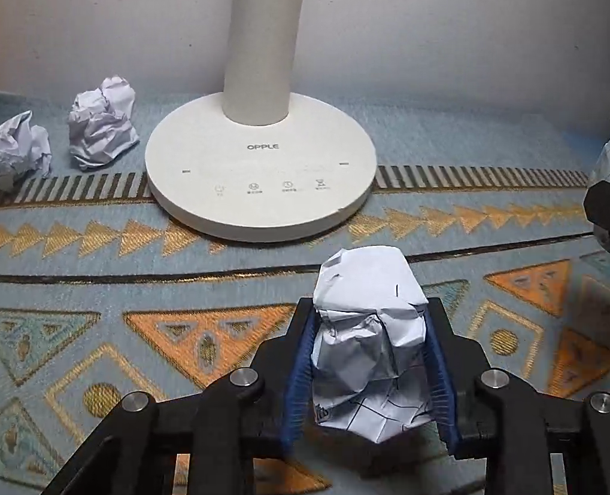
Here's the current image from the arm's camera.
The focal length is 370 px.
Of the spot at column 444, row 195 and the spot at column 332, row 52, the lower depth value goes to the spot at column 444, row 195.
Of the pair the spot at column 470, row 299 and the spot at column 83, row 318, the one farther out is the spot at column 470, row 299.
